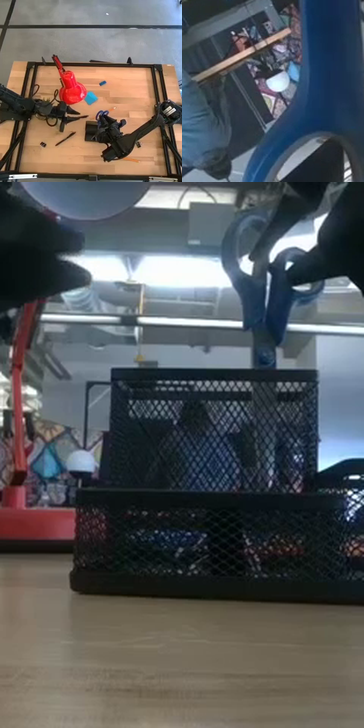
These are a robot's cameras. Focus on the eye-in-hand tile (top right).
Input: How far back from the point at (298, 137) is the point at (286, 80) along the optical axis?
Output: 10.5 feet
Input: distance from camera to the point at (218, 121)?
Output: 9.9 feet
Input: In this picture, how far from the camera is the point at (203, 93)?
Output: 9.7 feet
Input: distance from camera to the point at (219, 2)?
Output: 10.2 feet
